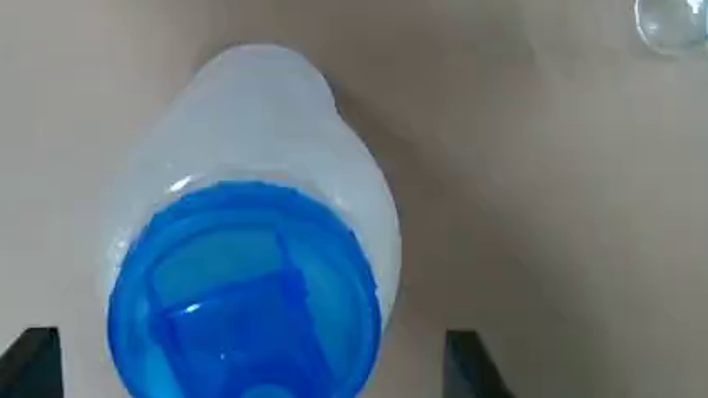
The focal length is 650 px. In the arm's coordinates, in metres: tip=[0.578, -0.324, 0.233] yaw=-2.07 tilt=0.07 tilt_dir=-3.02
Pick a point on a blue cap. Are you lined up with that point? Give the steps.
Blue cap: pixel (241, 326)
Going straight down, the gripper lands at: (256, 339)
Offset right in the image ≈ -0.003 m
Offset up in the image ≈ 0.013 m
Image right, in the arm's axes = (cos(yaw), sin(yaw)) = (cos(-2.07), sin(-2.07)) = (-0.479, -0.878)
Image up, in the arm's axes = (-sin(yaw), cos(yaw)) = (0.878, -0.479)
Move = offset right × image right + offset up × image up = -0.003 × (-0.479, -0.878) + 0.013 × (0.878, -0.479) = (0.013, -0.004) m
New position = tip + move = (0.578, -0.324) + (0.013, -0.004) = (0.591, -0.328) m
Distance to move = √(0.013² + (-0.004)²) = 0.014 m
Lined up (within 0.02 m)? 0.014 < 0.02, so yes
